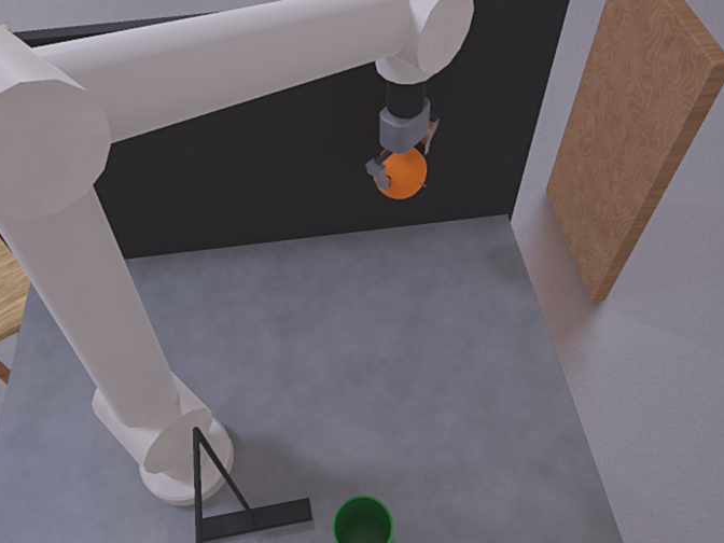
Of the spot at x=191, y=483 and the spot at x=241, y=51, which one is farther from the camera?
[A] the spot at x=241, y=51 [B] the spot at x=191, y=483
B
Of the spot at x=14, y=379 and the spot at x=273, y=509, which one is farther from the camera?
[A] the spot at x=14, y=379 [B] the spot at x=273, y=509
A
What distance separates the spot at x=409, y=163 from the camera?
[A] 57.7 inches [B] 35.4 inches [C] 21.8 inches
B
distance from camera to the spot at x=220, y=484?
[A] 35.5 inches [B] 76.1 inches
A
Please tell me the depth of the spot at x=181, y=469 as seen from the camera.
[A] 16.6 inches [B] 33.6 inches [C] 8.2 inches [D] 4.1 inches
B
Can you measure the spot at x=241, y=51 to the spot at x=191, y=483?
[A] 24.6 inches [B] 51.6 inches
A
